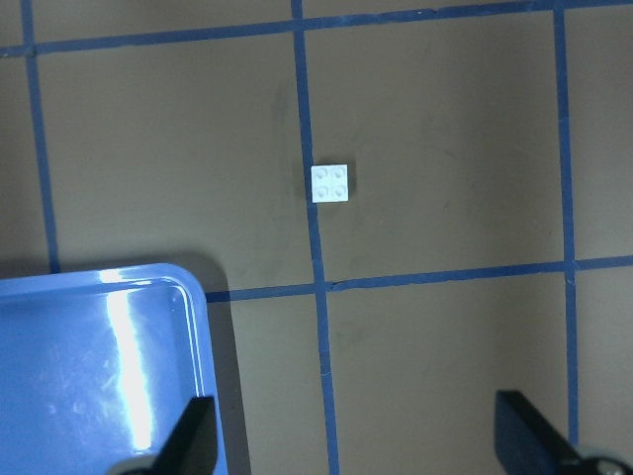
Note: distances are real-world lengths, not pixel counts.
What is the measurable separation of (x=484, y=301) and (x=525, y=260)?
0.180ft

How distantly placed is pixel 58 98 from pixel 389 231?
32.3 centimetres

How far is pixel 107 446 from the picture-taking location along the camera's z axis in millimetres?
443

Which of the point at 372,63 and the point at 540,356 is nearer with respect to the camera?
the point at 372,63

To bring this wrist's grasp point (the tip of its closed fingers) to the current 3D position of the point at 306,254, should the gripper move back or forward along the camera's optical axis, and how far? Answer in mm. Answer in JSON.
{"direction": "forward", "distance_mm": 271}

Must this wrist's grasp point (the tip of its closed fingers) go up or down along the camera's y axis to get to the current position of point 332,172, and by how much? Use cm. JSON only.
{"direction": "up", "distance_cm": 11.6}

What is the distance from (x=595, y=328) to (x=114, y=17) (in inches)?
20.97

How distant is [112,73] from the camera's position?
0.410 m

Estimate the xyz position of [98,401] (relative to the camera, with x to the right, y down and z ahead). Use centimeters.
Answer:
(-21.0, 15.5, 43.8)

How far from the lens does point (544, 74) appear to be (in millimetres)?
418

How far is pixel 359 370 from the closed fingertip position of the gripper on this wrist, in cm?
29.3

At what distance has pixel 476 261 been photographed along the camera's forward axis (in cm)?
43.5

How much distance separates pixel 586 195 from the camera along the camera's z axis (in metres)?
0.430

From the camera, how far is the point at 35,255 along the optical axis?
16.74 inches

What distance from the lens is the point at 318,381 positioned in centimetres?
44.4

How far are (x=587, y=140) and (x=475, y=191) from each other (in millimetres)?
115

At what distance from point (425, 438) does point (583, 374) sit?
0.167 meters

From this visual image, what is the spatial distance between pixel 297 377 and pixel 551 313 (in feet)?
0.829

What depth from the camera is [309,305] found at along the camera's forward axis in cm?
43.6

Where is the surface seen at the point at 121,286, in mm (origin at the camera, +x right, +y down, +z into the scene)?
(-182, 44, 425)

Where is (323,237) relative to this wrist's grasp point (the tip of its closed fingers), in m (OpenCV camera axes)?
(-0.006, -0.059, 0.269)

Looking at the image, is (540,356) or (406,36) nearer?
(406,36)

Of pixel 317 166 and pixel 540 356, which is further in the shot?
pixel 540 356

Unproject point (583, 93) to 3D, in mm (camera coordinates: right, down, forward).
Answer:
(244, -134, 420)

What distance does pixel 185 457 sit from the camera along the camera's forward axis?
0.371ft
